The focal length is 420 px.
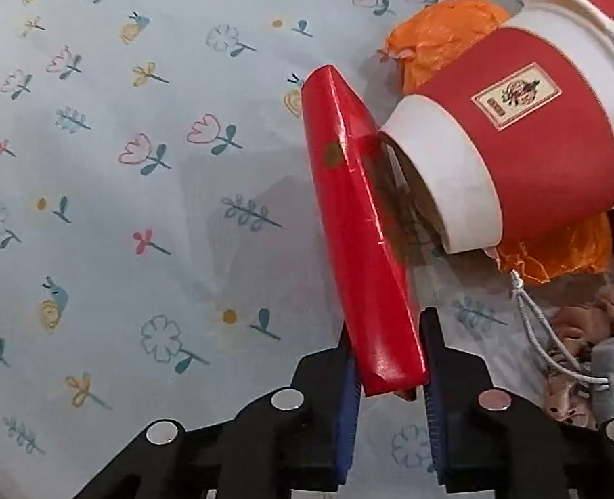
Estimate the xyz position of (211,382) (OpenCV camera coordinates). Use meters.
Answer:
(-0.035, 0.047, 0.141)

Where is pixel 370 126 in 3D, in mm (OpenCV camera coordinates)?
(20, -39, 127)

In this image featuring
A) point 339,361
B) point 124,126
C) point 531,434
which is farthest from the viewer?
point 124,126

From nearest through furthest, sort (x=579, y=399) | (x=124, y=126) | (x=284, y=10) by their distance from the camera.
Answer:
(x=579, y=399)
(x=124, y=126)
(x=284, y=10)

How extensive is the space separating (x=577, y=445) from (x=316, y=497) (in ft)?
0.325

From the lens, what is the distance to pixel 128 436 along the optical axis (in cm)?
13.4

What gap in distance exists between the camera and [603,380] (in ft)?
0.407

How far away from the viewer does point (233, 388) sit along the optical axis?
0.141 meters

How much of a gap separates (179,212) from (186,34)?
3.58 inches

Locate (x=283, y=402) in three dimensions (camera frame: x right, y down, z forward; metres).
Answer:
(-0.006, 0.031, 0.082)

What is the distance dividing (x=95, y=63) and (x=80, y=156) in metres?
0.051

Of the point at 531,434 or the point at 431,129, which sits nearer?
the point at 531,434

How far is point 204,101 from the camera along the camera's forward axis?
0.169m

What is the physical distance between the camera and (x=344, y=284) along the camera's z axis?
10.1cm

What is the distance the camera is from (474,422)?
7.3cm

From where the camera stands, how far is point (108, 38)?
17.6 centimetres

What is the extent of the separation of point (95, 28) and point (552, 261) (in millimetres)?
243

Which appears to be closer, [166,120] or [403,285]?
[403,285]

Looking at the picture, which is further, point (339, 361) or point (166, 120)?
point (166, 120)

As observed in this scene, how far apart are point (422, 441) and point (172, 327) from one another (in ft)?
0.327

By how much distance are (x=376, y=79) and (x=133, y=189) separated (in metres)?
0.117

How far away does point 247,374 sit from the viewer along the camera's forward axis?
0.143m

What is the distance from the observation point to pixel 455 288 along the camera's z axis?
15.5 centimetres
